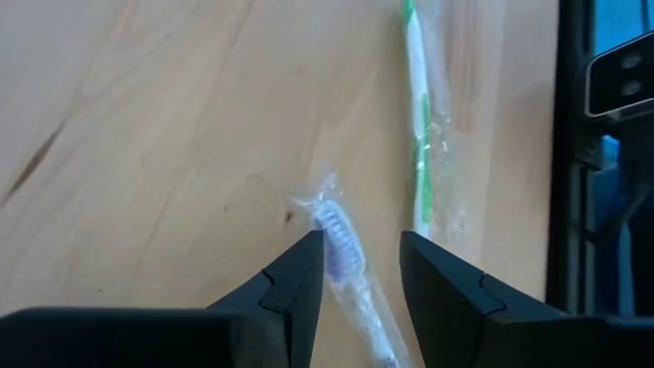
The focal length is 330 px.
Aiming the tool tip at the wrapped white toothbrush at x=343, y=268 without moving forward requires 0.5 cm left and 2.0 cm down.
Measured along the approach axis, the fingertips are short of the wrapped white toothbrush at x=343, y=268 by 1.7 cm.
